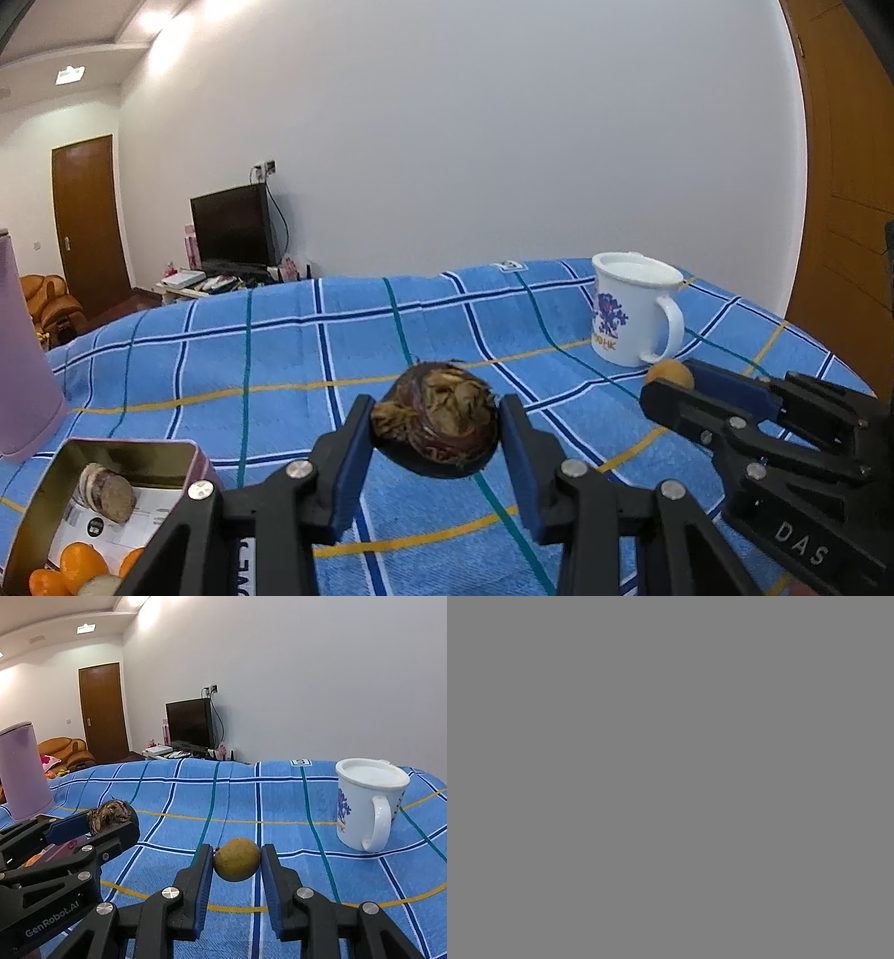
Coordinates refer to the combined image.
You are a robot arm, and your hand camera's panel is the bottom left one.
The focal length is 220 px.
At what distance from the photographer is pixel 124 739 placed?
423.2cm

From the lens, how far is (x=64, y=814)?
0.39 metres

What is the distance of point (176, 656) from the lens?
2178 mm

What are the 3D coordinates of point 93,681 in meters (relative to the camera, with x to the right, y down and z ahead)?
(-2.573, -1.937, 3.533)

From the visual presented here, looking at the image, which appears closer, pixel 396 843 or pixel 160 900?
pixel 160 900

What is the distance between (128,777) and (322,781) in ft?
1.23

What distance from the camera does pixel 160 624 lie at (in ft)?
7.53

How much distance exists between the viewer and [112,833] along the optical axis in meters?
0.13

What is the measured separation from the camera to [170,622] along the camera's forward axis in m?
2.11

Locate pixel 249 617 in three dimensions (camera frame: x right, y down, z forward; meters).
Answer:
(0.172, -1.199, 1.318)

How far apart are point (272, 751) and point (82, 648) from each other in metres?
4.33

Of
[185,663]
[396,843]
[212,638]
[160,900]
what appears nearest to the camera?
[160,900]

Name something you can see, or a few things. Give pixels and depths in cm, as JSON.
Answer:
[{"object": "small yellow-brown fruit", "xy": [236, 859], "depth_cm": 10.9}]

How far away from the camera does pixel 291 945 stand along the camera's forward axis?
12.6 cm

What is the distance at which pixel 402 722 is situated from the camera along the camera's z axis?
2.590 feet

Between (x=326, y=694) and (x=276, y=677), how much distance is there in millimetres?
384

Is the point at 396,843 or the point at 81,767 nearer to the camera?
the point at 396,843

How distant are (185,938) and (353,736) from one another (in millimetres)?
1249
